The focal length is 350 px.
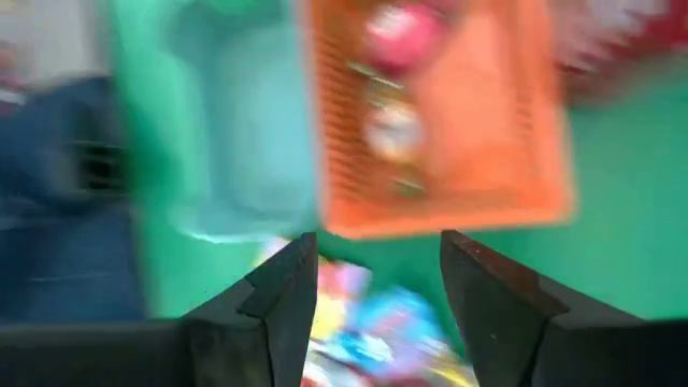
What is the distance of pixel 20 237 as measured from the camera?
523 millimetres

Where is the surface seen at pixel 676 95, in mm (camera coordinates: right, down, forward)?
(174, -50, 180)

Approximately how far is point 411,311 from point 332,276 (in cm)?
5.8

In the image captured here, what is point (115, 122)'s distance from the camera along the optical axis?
1.064 ft

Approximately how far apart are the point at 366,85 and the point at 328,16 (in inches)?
1.84

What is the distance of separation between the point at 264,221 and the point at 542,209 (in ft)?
0.557

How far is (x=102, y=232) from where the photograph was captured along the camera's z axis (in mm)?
540

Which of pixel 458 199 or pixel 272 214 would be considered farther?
pixel 272 214

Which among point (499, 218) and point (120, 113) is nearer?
point (499, 218)

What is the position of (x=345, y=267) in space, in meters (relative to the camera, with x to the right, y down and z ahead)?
(0.003, 0.052, 0.243)

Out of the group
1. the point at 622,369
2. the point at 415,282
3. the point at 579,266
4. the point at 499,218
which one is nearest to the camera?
the point at 622,369

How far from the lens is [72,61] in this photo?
0.352 meters

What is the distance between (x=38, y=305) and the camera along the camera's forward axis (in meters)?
0.530

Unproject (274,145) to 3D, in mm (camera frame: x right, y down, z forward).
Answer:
(-50, -35, 263)

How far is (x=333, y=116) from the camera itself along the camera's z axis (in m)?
0.197

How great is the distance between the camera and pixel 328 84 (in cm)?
19.5

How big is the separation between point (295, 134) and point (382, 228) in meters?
0.111

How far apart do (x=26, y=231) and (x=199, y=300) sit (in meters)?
0.424

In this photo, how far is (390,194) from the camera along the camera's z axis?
0.227 m

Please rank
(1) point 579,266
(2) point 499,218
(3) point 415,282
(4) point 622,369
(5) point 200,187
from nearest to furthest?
(4) point 622,369
(2) point 499,218
(1) point 579,266
(3) point 415,282
(5) point 200,187

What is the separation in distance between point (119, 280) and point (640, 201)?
59.0cm

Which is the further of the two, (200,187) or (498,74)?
(200,187)

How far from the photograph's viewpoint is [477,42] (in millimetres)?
208
